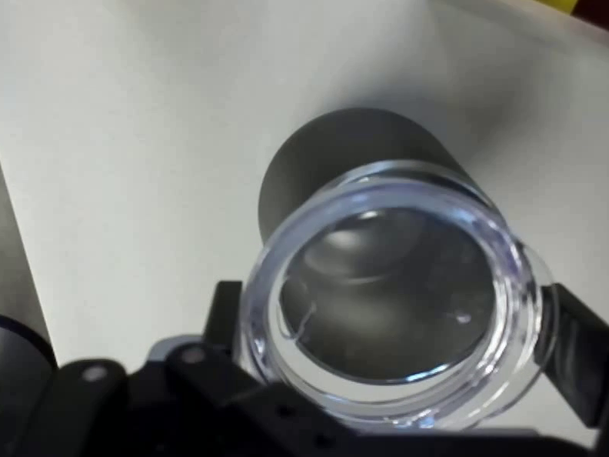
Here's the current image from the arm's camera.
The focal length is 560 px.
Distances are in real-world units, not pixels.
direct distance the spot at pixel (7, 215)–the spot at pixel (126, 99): 985 millimeters
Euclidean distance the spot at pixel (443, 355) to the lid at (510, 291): 26 millimeters
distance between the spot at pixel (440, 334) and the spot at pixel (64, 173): 202 millimeters
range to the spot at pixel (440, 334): 164 millimeters
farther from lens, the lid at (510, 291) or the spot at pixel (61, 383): the lid at (510, 291)
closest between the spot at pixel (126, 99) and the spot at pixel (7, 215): the spot at pixel (126, 99)
